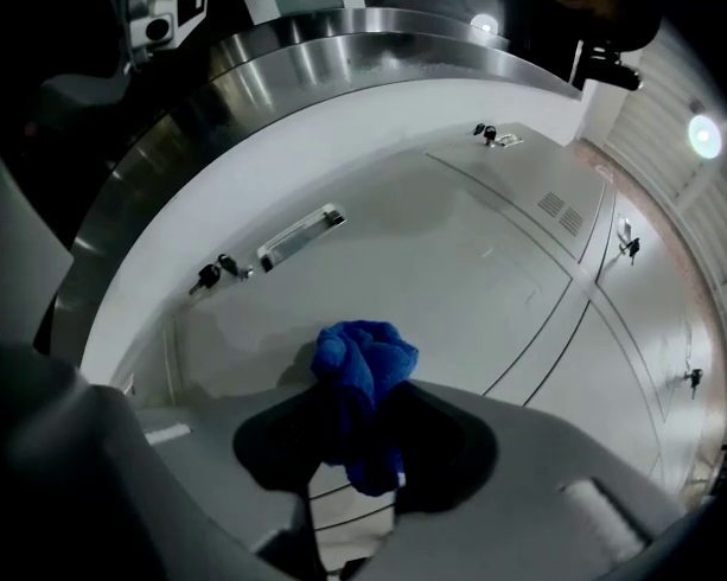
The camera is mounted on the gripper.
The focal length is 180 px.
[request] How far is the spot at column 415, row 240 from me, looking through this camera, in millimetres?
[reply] 166 mm.
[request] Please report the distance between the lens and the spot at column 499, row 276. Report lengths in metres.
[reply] 0.138 m.
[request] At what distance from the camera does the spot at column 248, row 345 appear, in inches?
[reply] 5.9 in.
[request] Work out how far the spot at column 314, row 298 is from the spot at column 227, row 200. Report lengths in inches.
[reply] 7.9 in.
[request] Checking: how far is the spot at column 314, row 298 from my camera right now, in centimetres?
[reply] 15.7 cm.
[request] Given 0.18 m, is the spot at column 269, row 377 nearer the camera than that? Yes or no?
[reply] Yes.
